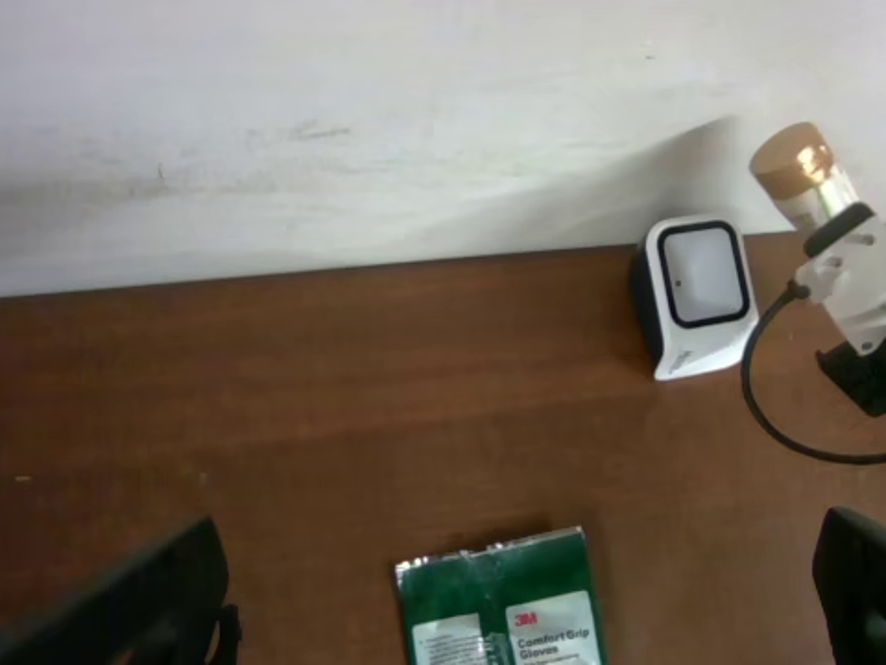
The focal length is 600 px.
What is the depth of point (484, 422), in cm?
50.5
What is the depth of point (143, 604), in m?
0.075
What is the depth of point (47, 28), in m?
0.292
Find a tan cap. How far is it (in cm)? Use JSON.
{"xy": [790, 165], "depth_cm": 38.9}
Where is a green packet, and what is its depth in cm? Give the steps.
Location: (499, 601)
Edge pixels: (406, 626), (595, 594)
Apparent size = √((595 - 406)² + (626 - 594)²) = 192 px
Actual size ≈ 14.0 cm
Depth = focal length · actual size / apparent size = 600 · 14.0 / 192 = 43.8 cm
